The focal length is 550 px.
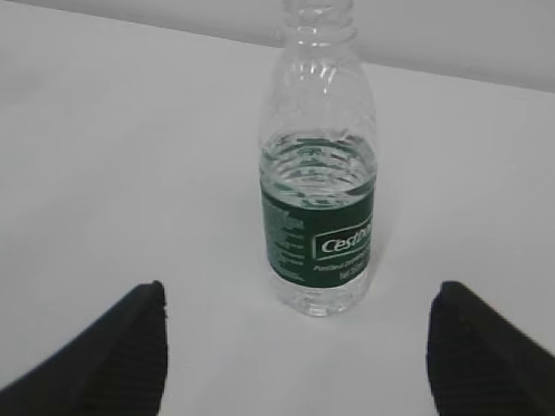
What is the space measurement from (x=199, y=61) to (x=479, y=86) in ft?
0.933

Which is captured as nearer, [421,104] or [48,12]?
[421,104]

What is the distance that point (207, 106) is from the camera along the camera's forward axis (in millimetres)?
505

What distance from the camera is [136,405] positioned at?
0.326 feet

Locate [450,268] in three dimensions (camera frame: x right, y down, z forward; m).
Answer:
(0.107, 0.037, 0.337)

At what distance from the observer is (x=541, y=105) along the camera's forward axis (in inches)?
18.87

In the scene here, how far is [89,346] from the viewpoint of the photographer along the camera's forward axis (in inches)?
3.56

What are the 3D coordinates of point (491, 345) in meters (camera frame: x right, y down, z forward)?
(0.035, 0.022, 0.089)

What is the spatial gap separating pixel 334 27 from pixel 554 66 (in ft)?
1.211

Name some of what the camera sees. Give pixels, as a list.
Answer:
- uncapped water bottle (317, 158)

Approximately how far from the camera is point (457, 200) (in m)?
0.386

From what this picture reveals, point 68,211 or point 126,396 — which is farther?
point 68,211

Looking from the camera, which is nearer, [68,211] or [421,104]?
[68,211]

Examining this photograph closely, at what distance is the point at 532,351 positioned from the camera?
0.087 metres

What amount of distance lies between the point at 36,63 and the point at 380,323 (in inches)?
18.74

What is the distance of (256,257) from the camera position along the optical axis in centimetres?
35.4

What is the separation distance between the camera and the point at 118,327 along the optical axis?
0.096 metres

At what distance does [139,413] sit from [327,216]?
17.3 centimetres
